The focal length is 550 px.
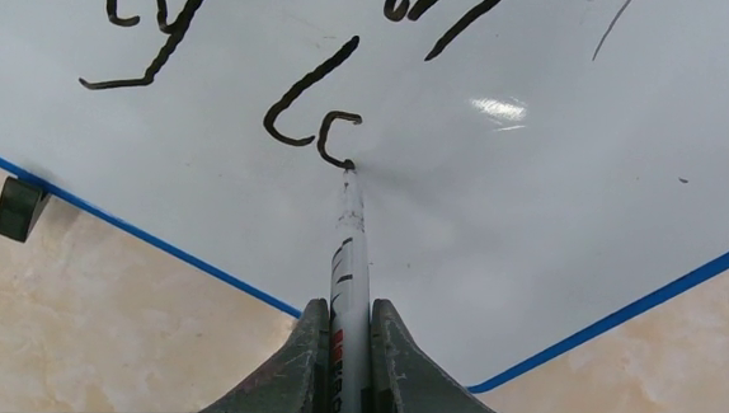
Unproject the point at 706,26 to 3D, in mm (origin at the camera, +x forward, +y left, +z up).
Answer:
(122, -76, 40)

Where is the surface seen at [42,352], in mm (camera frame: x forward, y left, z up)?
(261, 155, -70)

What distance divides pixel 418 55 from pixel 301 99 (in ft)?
0.130

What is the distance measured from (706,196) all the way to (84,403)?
0.279m

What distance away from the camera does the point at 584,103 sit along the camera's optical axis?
0.469 ft

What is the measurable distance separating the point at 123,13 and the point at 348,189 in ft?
0.272

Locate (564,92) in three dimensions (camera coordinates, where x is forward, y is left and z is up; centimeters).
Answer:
(14.2, -5.2, 2.9)

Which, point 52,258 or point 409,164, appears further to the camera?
point 52,258

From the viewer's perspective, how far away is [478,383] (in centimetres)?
26.3

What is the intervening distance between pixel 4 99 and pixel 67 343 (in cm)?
12.3

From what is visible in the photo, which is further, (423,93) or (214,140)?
(214,140)

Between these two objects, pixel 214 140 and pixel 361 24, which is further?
pixel 214 140

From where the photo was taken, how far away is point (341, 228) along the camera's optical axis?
15.8 centimetres

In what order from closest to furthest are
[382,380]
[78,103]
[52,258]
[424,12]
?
[382,380] < [424,12] < [78,103] < [52,258]

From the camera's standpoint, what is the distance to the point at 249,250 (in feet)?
0.752

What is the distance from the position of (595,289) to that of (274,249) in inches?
4.84

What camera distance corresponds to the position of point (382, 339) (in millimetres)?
103

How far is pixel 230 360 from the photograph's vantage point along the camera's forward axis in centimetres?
27.7

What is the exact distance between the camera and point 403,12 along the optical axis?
13.9cm

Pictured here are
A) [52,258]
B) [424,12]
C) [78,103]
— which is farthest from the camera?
[52,258]

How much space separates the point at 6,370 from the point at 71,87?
0.512ft

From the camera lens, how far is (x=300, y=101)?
167 millimetres

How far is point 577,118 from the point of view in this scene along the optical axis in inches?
5.77
